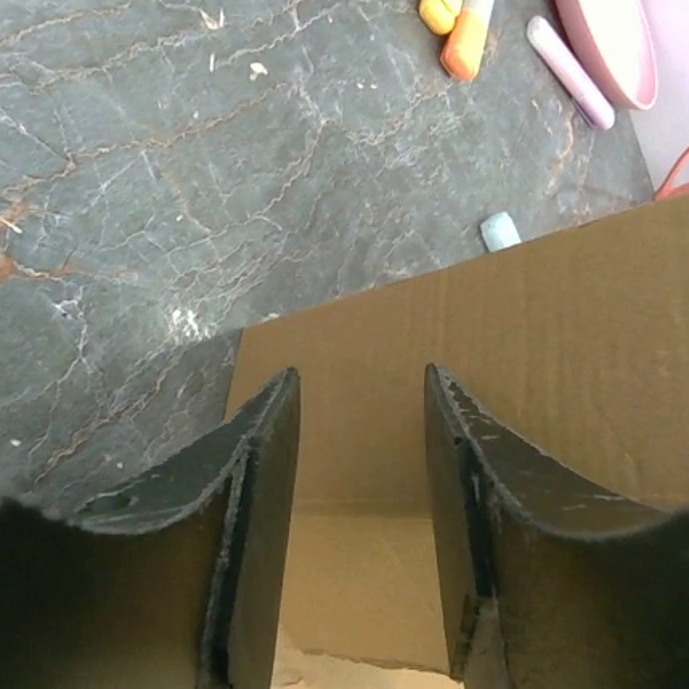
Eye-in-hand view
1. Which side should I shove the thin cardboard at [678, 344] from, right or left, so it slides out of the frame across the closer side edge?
left
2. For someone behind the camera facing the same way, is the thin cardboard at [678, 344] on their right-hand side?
yes
